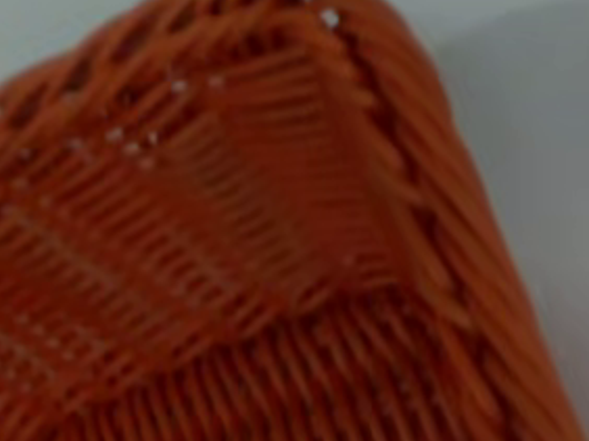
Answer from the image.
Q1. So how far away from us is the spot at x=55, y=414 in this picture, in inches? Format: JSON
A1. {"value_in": 13.6}

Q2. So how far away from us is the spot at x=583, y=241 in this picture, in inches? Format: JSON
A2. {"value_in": 11.5}

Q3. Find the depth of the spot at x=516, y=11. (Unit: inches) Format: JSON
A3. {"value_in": 12.6}

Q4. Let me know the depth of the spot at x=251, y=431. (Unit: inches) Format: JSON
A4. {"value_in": 12.5}

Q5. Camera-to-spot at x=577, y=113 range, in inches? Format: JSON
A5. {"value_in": 11.9}

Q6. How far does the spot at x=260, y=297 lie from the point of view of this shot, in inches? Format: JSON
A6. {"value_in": 12.6}

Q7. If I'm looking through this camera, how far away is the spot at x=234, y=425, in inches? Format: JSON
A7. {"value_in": 12.6}

